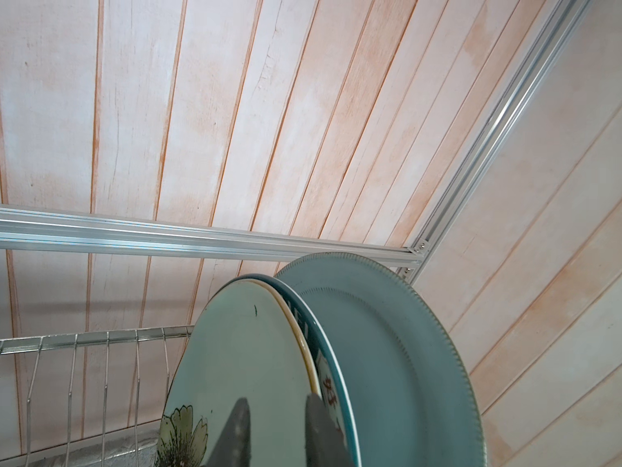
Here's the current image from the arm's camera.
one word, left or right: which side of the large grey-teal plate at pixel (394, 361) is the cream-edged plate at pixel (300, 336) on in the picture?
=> left
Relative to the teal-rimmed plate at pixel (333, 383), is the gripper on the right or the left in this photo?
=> left
